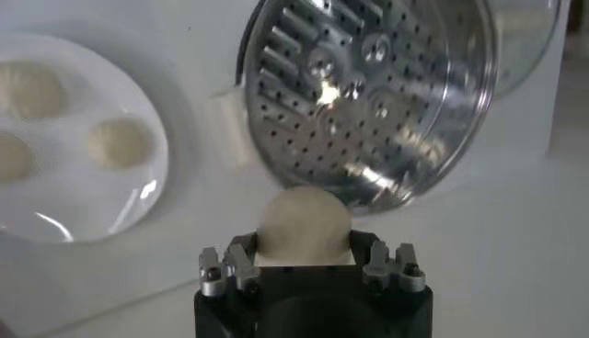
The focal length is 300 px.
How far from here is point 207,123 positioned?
0.511 m

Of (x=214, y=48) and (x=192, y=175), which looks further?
(x=192, y=175)

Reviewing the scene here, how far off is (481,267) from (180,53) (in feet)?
1.891

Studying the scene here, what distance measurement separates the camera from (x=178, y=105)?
1.600 feet

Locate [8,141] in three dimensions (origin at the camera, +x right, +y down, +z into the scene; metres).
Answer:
(-0.419, -0.047, 0.437)

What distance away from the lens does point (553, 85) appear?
664 mm

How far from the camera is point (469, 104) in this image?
0.388 metres

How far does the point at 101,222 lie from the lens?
511mm

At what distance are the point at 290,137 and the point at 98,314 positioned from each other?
20.86 inches

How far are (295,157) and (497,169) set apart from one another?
1.844ft

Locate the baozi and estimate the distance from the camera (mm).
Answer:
[305,223], 234 mm

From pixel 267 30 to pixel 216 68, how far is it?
0.171 metres

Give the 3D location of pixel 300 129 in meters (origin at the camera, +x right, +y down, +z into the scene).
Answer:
(0.005, -0.059, 0.398)

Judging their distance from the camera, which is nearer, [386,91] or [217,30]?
[386,91]

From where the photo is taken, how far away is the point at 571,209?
531mm

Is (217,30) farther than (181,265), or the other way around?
(181,265)

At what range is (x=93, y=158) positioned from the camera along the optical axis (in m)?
0.478

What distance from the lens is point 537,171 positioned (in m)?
0.666
